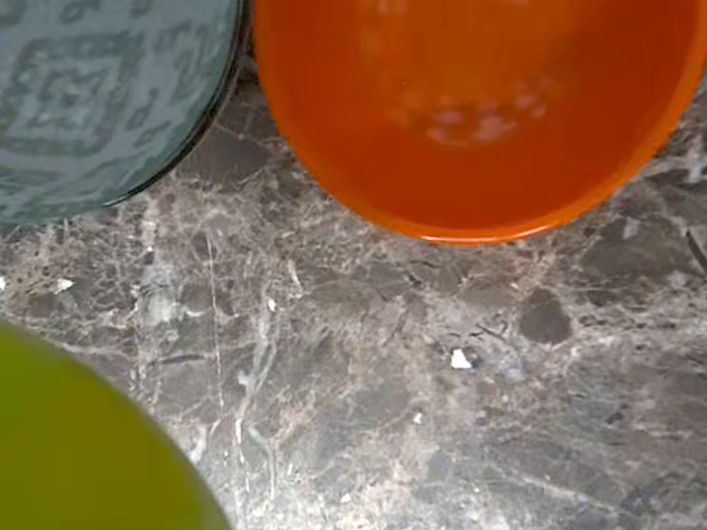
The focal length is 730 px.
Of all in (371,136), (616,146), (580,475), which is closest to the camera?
(616,146)

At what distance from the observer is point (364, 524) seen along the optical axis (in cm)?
26.6

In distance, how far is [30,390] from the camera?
0.075 metres

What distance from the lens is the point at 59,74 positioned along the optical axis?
0.230 meters

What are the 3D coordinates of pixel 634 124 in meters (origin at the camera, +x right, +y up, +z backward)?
(0.069, 0.033, -0.194)

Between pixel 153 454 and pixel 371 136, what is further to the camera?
pixel 371 136

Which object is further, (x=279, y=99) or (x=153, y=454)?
(x=279, y=99)

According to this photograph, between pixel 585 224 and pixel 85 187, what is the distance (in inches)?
6.23

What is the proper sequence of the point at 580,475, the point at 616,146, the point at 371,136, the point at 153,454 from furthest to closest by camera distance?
the point at 580,475, the point at 371,136, the point at 616,146, the point at 153,454

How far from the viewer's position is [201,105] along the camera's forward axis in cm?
18.0

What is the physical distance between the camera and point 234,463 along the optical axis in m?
0.270

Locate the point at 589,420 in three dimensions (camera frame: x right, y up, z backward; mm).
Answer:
(75, -48, -255)

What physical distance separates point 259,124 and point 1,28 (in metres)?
0.091

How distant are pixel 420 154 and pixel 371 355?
0.238 feet

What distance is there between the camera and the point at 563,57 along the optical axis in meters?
0.225

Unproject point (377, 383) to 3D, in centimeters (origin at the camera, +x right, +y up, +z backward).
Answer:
(0.7, -3.9, -26.1)

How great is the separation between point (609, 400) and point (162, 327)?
15.6 centimetres

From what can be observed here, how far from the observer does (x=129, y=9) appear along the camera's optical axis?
0.228 metres

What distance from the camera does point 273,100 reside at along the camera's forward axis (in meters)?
0.197

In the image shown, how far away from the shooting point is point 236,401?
267 mm

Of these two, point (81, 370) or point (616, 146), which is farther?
point (616, 146)

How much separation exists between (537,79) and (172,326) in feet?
0.485

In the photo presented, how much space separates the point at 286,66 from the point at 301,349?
10.1 cm
